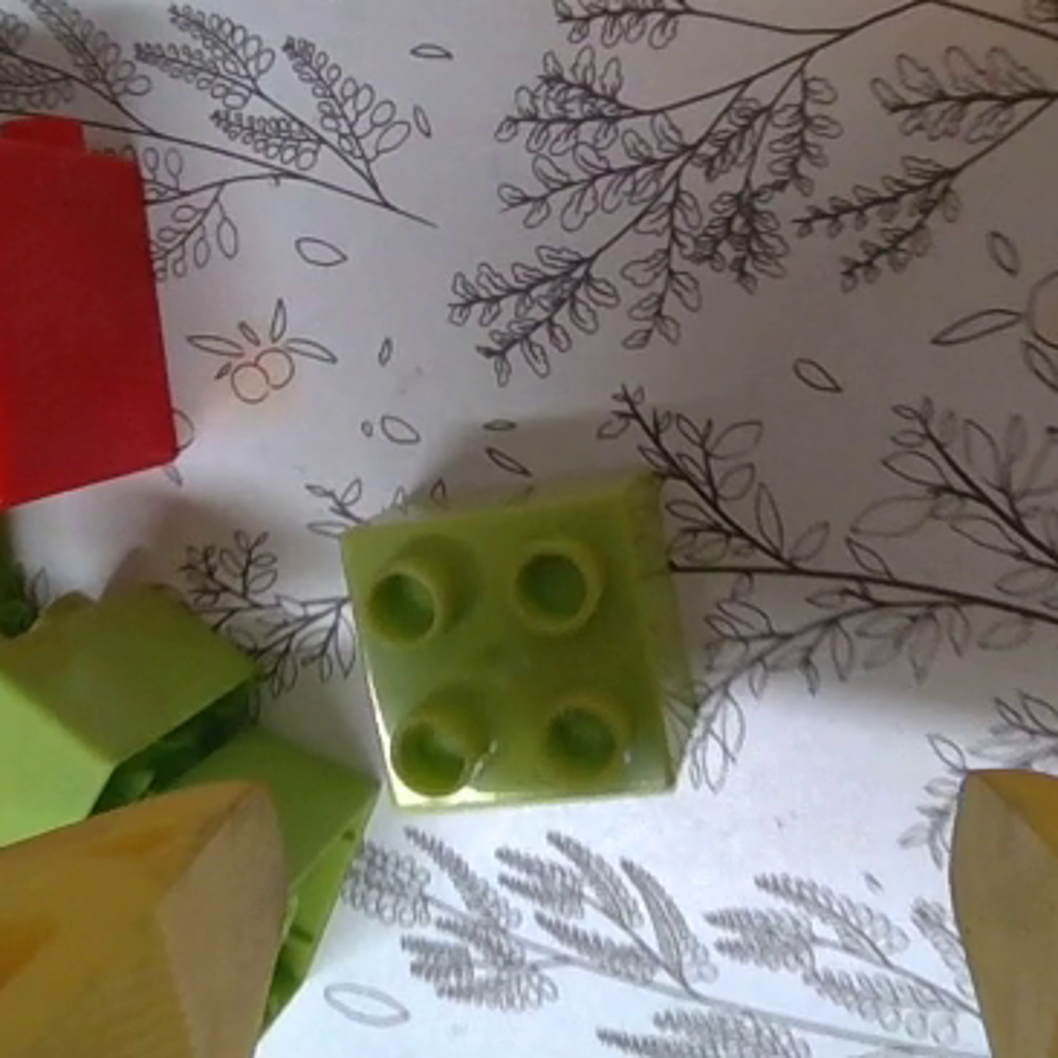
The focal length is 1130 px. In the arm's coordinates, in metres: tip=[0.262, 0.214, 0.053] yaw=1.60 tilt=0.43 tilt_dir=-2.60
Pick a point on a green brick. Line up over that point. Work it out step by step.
Green brick: at (515, 637)
Spot straight below the gripper: (663, 734)
Gap right in the picture ≈ -0.016 m
Gap up in the picture ≈ 0.009 m
Picture right, in the arm's axes = (cos(yaw), sin(yaw)) = (cos(1.60), sin(1.60)) = (-0.029, 1.000)
Picture up, in the arm's axes = (-sin(yaw), cos(yaw)) = (-1.000, -0.029)
Move = gap right × picture right + gap up × picture up = -0.016 × (-0.029, 1.000) + 0.009 × (-1.000, -0.029) = (-0.009, -0.016) m
Goal = tip + move = (0.262, 0.214) + (-0.009, -0.016) = (0.253, 0.198) m
Distance to move = √((-0.009)² + (-0.016)²) = 0.018 m
Lined up before moving (within 0.02 m)? 0.018 < 0.02, so yes
